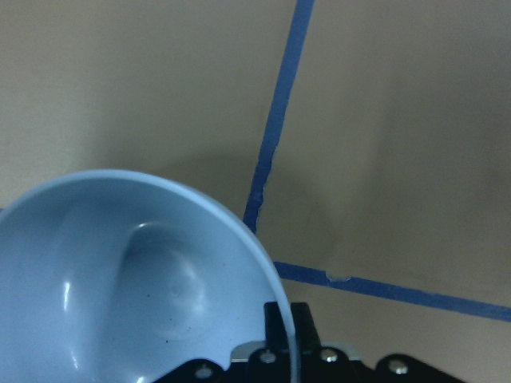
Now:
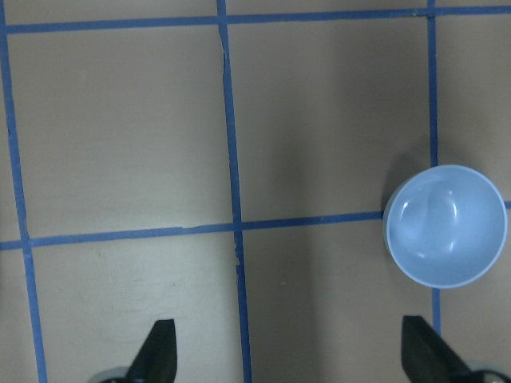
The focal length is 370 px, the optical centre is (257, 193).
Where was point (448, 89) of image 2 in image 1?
[333, 37]
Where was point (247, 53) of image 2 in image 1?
out of view
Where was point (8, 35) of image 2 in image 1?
out of view
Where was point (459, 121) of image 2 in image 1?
[337, 107]
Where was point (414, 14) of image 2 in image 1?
out of view
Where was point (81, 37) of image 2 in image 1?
out of view
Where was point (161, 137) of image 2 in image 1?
out of view
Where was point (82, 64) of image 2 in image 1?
out of view
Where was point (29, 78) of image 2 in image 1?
out of view
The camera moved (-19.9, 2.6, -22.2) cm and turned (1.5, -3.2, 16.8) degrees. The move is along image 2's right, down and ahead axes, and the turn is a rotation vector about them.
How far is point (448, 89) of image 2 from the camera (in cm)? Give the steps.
In image 1: (333, 37)
Lens distortion: small
Corrected for the turn = (333, 37) rotated by (-1.5, 3.2, -16.8) degrees = (306, 29)
Shift in x = 306 − 448 = -142 px
Pixels from centre = 306 − 257 = 49 px
Depth = (focal length × move right − pixels from centre × move ahead) ÷ shift = (370 × (-19.9) − 49 × (-22.2)) ÷ (-142) = (-7363 − (-1087.8)) ÷ (-142) = -6275.2 ÷ (-142) = 44.2 cm
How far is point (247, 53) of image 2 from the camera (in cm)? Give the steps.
In image 1: out of view, so can't triangulate
Depth by eye ≈ 42.3 cm
